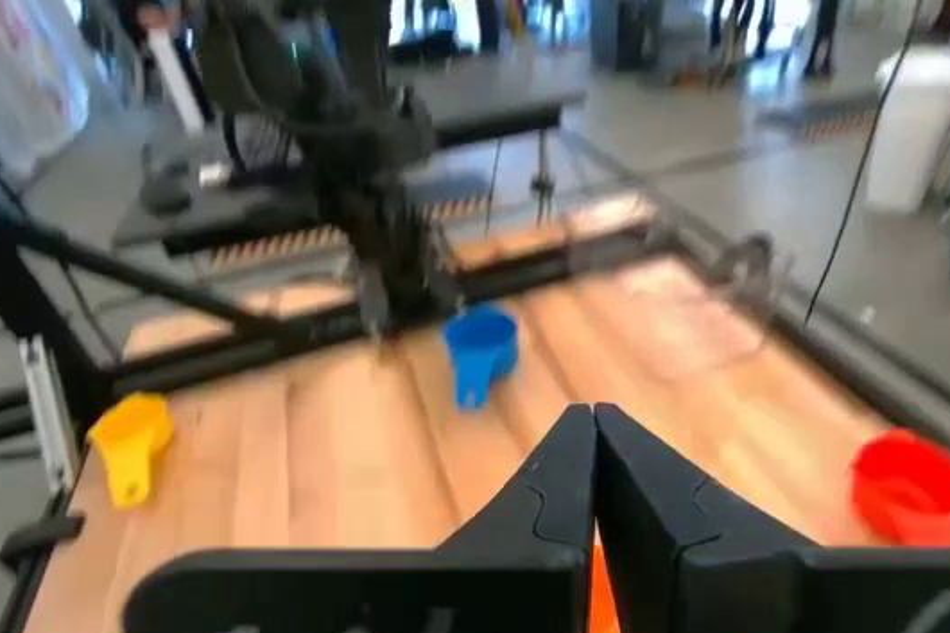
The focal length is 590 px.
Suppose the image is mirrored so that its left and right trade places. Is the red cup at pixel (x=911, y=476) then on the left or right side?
Left

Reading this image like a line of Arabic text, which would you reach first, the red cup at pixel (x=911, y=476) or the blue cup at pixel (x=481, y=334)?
The red cup

